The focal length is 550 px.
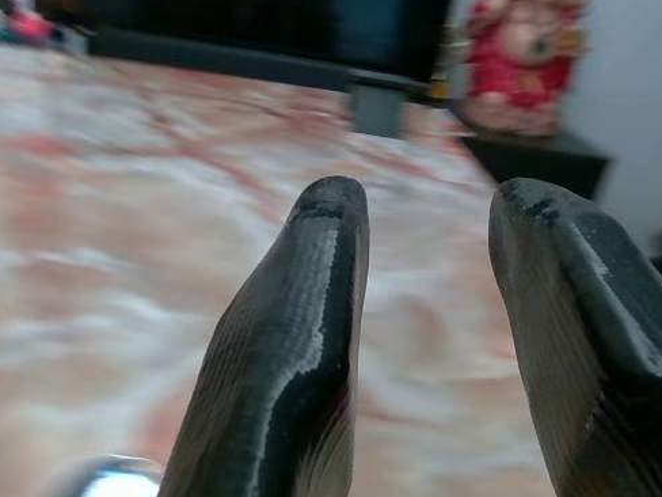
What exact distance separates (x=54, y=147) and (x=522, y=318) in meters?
0.448

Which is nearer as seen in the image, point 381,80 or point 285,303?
point 285,303

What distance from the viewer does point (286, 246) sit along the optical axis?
0.235 ft

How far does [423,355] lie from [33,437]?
16.9 cm

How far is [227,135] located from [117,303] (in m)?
0.292

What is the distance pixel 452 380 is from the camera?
0.262 meters

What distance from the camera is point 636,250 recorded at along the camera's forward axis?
0.223 ft

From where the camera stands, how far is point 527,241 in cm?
7.9

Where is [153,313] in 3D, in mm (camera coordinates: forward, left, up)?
(275, 87, -31)

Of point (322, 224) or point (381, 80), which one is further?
point (381, 80)

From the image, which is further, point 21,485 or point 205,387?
point 21,485

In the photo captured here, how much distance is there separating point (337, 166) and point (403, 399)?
29.3cm

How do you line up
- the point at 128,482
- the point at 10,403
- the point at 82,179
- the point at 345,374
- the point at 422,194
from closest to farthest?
the point at 345,374 → the point at 128,482 → the point at 10,403 → the point at 82,179 → the point at 422,194

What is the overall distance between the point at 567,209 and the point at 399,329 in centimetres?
21.9

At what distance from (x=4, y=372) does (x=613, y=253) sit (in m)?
0.239

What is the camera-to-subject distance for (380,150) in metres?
0.571

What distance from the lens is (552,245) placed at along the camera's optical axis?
2.79 inches

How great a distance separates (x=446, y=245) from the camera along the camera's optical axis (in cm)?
38.9

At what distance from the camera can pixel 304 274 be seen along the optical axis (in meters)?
0.066

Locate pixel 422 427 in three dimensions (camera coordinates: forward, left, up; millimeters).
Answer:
(234, -39, -75)

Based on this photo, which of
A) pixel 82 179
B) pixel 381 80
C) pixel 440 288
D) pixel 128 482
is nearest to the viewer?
pixel 128 482

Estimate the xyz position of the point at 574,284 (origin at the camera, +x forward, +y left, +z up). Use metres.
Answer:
(0.065, -0.029, -0.004)

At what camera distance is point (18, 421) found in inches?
8.26
